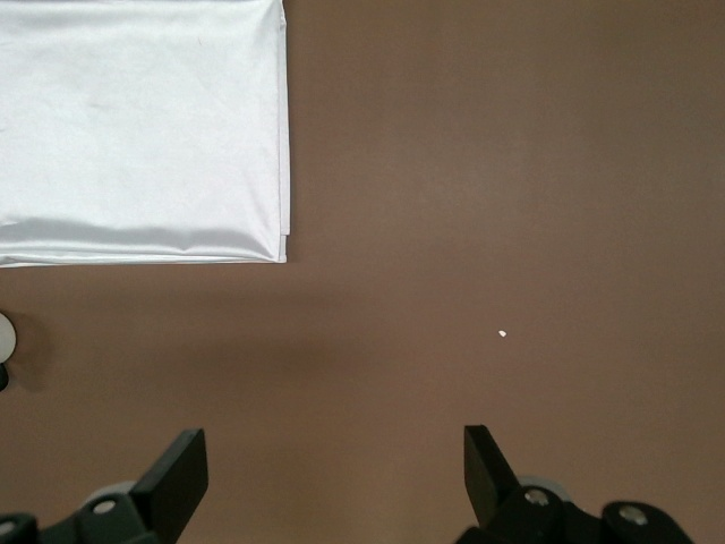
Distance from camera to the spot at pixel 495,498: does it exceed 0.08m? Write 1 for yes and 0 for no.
1
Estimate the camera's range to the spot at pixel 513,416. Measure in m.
Depth: 0.626m.
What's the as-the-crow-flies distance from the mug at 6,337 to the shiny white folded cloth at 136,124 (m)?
0.350m or so.
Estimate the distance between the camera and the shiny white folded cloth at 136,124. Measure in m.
Estimated at 0.591m.
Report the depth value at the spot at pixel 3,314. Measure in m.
It's 0.614m away.
